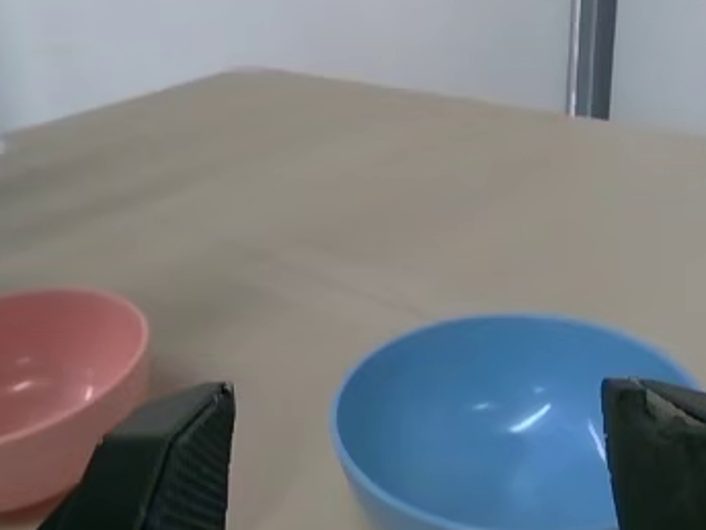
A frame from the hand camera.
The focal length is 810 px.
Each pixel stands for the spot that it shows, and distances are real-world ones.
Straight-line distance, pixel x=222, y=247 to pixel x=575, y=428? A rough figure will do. Somewhere around 30 cm.
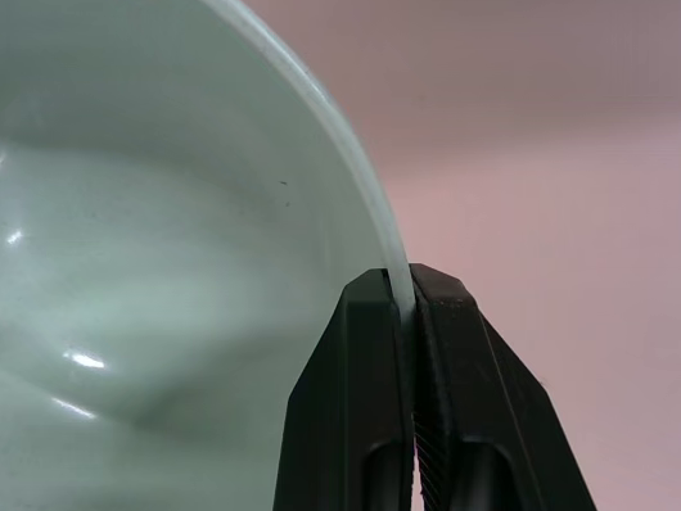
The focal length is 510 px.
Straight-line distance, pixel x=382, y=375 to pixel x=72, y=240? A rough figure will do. Somewhere around 10 cm.
